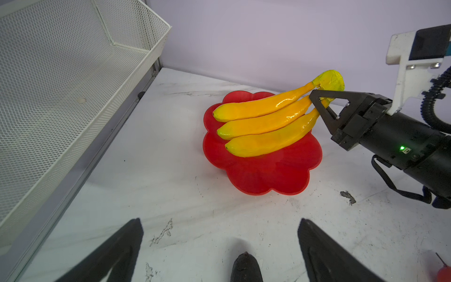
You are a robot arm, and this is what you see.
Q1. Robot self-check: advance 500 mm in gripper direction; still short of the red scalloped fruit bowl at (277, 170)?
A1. No

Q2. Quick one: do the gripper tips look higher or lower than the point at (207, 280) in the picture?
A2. The gripper tips are higher in the picture.

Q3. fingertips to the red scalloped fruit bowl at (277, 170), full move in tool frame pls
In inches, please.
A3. The hand-frame displacement from the fingertips to the red scalloped fruit bowl at (277, 170) is 5.0 in to the right, 5.0 in down and 8.5 in forward.

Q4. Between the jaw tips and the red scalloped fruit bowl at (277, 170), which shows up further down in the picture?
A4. The jaw tips are further down in the picture.

